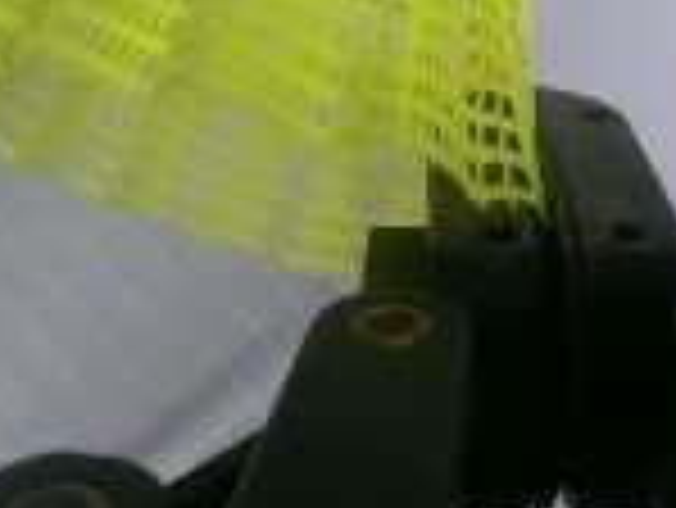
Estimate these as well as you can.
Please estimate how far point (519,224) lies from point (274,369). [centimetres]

Looks like 13.8cm.

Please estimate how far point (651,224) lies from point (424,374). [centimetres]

Looks like 2.9cm.

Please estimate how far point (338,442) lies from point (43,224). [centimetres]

Looks like 16.1cm.

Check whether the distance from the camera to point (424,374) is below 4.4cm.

No

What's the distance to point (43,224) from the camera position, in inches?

Point (43,224) sits about 8.5in away.

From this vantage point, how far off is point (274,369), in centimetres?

About 22.6cm.

